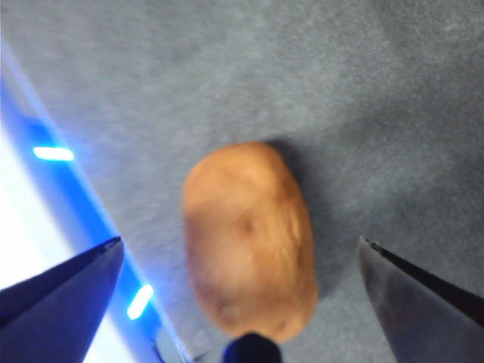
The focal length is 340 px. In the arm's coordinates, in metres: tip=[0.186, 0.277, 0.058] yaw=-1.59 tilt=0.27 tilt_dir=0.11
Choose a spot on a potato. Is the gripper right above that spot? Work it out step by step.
Potato: at (249, 238)
Where the gripper would land: (248, 242)
Offset right in the picture ~ 0.001 m
Offset up in the picture ~ 0.001 m
Picture right, in the arm's axes = (cos(yaw), sin(yaw)) = (cos(-1.59), sin(-1.59)) = (-0.019, -1.000)
Picture up, in the arm's axes = (-sin(yaw), cos(yaw)) = (1.000, -0.019)
Move = offset right * picture right + offset up * picture up = 0.001 * (-0.019, -1.000) + 0.001 * (1.000, -0.019) = (0.001, -0.001) m
New position = tip + move = (0.186, 0.277) + (0.001, -0.001) = (0.187, 0.276) m
Distance to move = sqrt(0.001**2 + (-0.001)**2) = 0.001 m
Lined up (within 0.02 m)? 0.001 < 0.02, so yes
